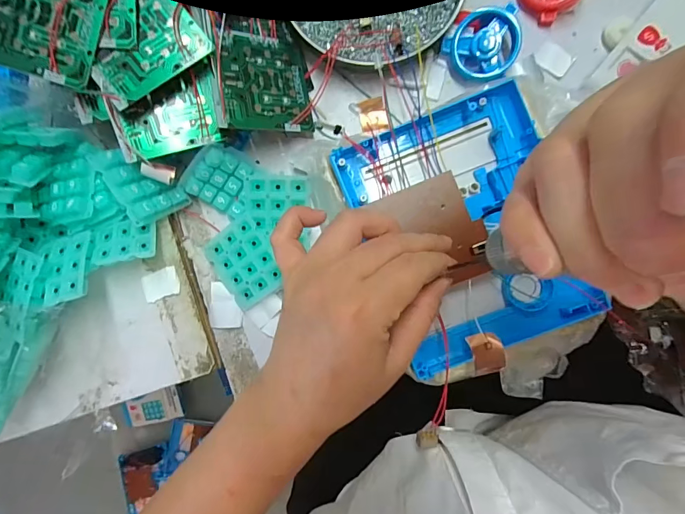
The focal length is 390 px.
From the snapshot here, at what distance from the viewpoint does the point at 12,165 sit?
0.793 feet

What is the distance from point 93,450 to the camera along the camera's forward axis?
2.964 ft

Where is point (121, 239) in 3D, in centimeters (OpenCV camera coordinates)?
(-16.1, -1.3, 27.5)

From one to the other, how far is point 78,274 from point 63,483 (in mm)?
887

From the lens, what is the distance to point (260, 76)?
0.279 meters

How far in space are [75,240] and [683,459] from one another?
0.377m

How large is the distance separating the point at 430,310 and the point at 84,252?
23.5cm

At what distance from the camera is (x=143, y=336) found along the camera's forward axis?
292 millimetres

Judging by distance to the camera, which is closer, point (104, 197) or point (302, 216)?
point (302, 216)

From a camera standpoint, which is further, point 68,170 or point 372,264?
point 68,170

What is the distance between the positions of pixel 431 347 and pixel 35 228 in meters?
0.305

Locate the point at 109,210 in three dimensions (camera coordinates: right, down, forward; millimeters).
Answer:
(-169, -34, 275)

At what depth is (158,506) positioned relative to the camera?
0.772ft

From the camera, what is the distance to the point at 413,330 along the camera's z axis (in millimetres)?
220

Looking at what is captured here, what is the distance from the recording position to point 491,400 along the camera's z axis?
0.349 metres

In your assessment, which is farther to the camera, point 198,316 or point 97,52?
point 198,316

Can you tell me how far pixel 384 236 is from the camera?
0.747 feet

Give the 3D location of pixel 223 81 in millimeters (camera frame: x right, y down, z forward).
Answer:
(-81, -119, 262)

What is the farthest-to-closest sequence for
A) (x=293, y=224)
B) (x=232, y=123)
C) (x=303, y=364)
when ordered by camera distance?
(x=232, y=123)
(x=293, y=224)
(x=303, y=364)

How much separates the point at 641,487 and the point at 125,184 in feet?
1.161

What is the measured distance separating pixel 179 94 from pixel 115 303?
6.41 inches

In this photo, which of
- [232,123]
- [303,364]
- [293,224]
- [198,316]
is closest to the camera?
[303,364]

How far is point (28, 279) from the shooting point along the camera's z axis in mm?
251
